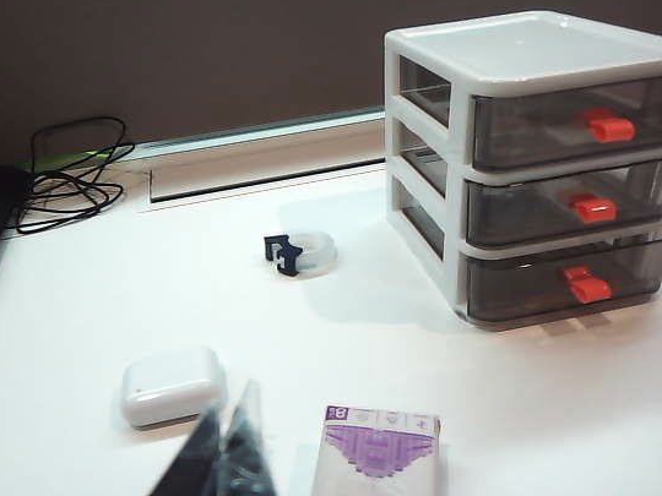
Tell me the width of the small white rounded case at [173, 387] in the real world.
=> 0.040 meters
In the real world, how long is the small white rounded case at [173, 387]?
=> 0.056 meters
Looking at this photo, what's the depth of the small white rounded case at [173, 387]?
=> 0.303 meters
